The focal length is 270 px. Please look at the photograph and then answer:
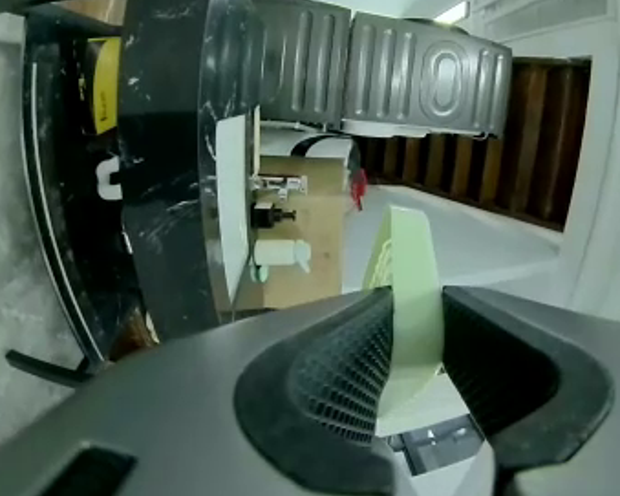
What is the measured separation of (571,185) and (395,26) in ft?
5.87

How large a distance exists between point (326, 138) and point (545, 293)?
82.14 inches

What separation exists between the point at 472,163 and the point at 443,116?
1.26 metres

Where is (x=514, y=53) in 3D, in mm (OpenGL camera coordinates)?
(1673, 1603, -1491)

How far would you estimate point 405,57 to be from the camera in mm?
970

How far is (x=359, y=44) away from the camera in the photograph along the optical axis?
95.9 centimetres

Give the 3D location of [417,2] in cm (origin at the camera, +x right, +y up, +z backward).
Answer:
(141.8, 375.4, -292.6)

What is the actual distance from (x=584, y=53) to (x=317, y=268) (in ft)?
6.91

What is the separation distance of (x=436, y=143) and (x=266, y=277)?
2.01 meters

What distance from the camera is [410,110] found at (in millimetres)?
1090

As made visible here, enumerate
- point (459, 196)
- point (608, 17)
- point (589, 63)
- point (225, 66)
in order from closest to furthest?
point (225, 66), point (608, 17), point (589, 63), point (459, 196)

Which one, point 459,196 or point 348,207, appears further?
point 459,196

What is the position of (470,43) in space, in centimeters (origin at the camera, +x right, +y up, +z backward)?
(71.3, 95.3, -89.8)

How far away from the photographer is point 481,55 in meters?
0.92

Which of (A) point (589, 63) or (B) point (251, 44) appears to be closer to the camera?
(B) point (251, 44)

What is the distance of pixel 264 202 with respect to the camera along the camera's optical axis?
3.291 feet

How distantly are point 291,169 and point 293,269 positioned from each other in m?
0.44

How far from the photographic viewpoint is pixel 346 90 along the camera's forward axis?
106.3 centimetres

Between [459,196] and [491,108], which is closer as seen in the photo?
[491,108]

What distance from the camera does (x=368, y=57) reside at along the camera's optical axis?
0.98m

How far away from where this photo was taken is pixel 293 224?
1.07 metres

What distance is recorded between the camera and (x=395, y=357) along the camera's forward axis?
0.11 m

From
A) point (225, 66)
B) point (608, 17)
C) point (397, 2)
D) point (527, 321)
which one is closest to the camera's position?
point (527, 321)
